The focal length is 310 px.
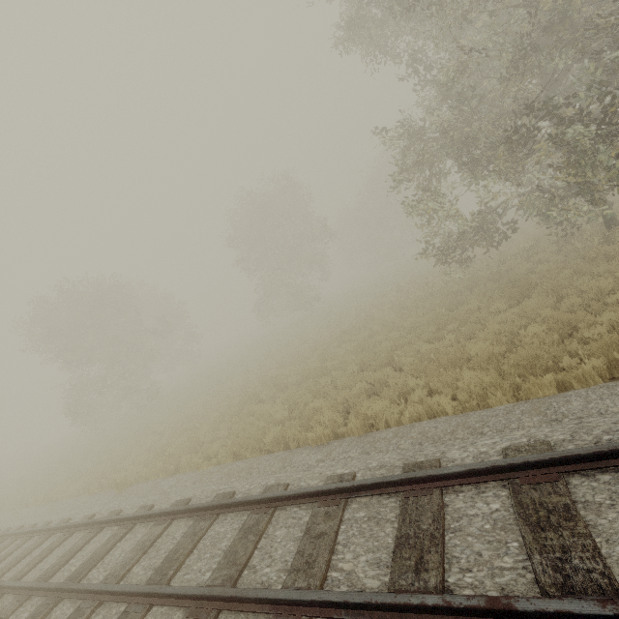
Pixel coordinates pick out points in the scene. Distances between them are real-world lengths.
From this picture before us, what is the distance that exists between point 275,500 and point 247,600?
65.7 inches

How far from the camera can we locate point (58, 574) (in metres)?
6.67

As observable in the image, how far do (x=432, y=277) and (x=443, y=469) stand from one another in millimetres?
18059

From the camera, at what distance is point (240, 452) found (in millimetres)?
9031

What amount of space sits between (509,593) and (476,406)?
3.88 metres

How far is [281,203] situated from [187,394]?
20.2m

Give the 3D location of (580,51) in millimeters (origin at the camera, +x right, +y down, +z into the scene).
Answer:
(6691, -6357, 7633)

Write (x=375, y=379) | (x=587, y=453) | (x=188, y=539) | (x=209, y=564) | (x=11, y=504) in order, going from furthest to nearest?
(x=11, y=504) > (x=375, y=379) > (x=188, y=539) > (x=209, y=564) > (x=587, y=453)

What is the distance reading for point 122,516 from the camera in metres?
7.26

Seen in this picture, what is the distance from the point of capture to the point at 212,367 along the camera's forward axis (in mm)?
30328

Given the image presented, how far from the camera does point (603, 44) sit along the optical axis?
9.13 meters

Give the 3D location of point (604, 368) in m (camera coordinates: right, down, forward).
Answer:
(4.92, 0.97, 5.15)

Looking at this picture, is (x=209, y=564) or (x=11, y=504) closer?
(x=209, y=564)

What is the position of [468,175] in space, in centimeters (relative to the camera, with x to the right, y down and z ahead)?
(583, -491, 1134)

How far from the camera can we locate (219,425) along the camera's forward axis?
12734 millimetres

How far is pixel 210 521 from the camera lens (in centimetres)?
572

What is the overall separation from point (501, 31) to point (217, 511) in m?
13.3

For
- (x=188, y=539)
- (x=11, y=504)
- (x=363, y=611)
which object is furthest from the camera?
(x=11, y=504)

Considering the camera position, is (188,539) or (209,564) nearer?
(209,564)

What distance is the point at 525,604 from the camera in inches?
93.7

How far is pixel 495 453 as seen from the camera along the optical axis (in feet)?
13.7

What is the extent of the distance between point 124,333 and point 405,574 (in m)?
26.9
